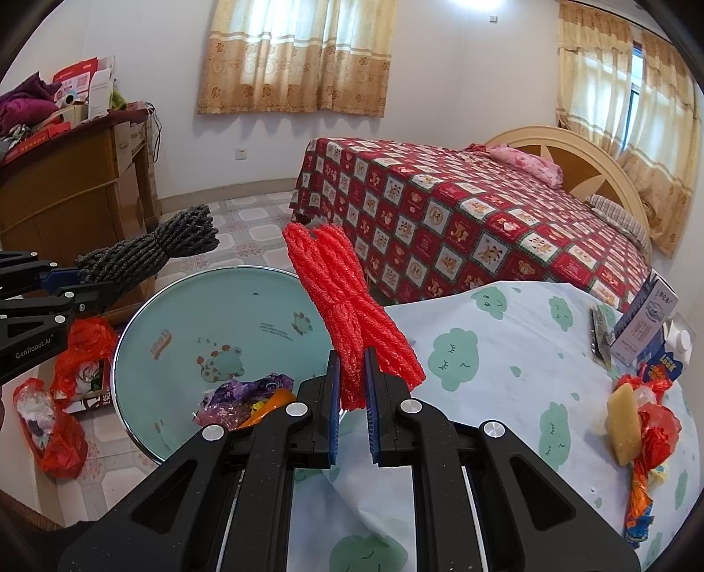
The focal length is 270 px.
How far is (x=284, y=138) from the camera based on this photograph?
6.128 feet

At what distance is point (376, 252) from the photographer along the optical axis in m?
0.997

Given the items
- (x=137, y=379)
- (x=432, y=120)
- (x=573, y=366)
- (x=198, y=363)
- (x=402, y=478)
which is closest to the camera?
(x=402, y=478)

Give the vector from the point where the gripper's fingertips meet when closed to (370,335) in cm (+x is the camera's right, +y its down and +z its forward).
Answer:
(1.0, -1.4, 0.0)

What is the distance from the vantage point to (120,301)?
764mm

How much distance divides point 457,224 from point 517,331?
0.482m

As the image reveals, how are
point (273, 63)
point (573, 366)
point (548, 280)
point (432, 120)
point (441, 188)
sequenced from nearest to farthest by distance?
point (573, 366) < point (548, 280) < point (441, 188) < point (273, 63) < point (432, 120)

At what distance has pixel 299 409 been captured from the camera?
0.073m

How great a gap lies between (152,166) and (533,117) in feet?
10.387

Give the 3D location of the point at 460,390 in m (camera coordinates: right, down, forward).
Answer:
(0.084, 0.076, 0.180)

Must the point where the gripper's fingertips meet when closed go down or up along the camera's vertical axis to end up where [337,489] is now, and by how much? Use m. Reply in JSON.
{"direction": "down", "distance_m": 0.092}

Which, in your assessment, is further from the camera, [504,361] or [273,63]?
[273,63]

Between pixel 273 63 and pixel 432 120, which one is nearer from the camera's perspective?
pixel 273 63

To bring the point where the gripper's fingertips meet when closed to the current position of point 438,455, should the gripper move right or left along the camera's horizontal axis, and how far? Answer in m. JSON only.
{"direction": "right", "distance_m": 0.021}

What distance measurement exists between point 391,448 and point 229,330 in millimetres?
307

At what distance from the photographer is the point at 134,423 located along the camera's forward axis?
13.7 cm

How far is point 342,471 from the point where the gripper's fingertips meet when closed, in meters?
0.085

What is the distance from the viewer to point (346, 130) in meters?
2.085

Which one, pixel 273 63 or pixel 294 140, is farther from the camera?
pixel 294 140

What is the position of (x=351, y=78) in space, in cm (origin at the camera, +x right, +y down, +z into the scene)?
(2.7, -170.5, 172.2)

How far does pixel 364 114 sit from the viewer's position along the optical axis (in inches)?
78.70

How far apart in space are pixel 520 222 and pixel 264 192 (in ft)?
6.449

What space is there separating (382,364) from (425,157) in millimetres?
1213

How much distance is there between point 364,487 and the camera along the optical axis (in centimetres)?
12.5

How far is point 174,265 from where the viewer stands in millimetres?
1205

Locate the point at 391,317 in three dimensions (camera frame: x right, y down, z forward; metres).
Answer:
(0.056, 0.036, 0.343)

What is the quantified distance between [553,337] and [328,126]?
2.270 meters
